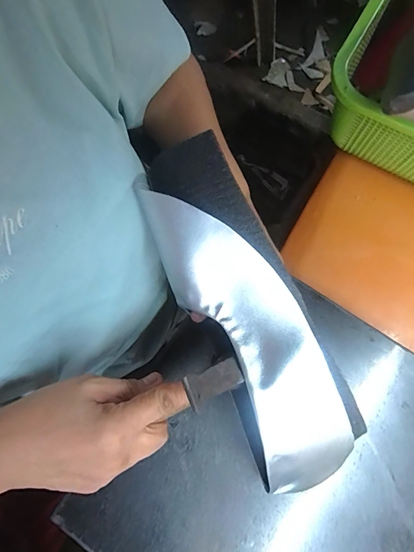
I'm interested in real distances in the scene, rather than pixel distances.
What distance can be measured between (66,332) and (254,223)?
0.18m

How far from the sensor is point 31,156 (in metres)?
0.21

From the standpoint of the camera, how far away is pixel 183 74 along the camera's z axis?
324 millimetres

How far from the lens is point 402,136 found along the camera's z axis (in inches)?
12.03

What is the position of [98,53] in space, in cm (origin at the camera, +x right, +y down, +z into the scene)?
(-7.3, -15.1, 22.4)

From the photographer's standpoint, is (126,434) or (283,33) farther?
(283,33)

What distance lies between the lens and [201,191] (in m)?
0.25

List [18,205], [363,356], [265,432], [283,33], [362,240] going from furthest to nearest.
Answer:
[283,33], [362,240], [363,356], [265,432], [18,205]

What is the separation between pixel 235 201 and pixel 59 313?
169mm

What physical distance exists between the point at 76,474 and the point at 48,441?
3.1 centimetres

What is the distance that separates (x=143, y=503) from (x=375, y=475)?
0.21 m

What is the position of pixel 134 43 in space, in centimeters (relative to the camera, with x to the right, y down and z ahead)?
(-5.6, -17.7, 25.2)

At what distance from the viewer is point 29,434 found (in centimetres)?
22.0

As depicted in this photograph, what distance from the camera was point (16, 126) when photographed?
7.83 inches

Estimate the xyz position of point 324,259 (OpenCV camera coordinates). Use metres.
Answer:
(0.135, -0.020, 0.380)

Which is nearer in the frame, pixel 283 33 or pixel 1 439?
pixel 1 439

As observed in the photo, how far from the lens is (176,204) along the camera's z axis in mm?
250

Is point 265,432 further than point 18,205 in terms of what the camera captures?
Yes

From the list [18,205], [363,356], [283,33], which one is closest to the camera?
[18,205]

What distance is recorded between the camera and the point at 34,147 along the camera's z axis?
8.27 inches

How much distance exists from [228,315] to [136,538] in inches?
8.64

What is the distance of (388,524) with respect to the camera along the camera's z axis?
292mm

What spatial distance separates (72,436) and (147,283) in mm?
152
